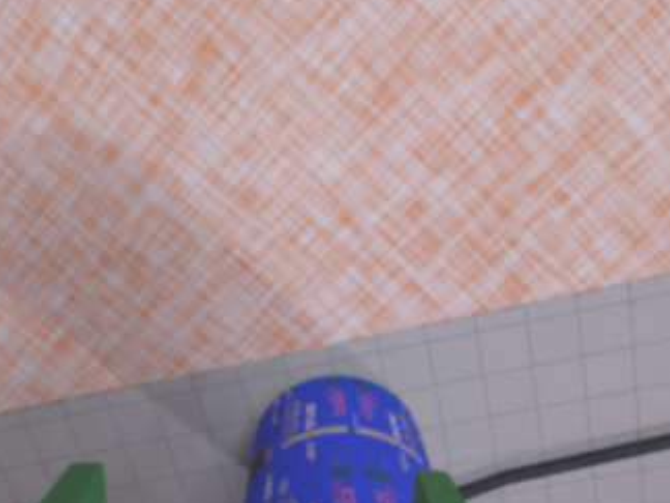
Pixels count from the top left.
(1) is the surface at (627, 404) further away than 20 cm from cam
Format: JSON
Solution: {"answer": true}
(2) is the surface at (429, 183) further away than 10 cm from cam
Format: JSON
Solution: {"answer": true}
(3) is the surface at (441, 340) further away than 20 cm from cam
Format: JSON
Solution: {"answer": true}
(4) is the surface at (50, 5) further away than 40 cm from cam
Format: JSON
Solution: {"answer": false}
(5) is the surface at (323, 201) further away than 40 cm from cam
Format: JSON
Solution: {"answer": false}
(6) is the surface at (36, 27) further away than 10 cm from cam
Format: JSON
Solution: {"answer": true}
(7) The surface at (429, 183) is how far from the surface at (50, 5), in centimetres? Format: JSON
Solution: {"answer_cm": 13.7}
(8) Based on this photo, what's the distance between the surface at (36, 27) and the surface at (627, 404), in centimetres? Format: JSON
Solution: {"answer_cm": 25.1}
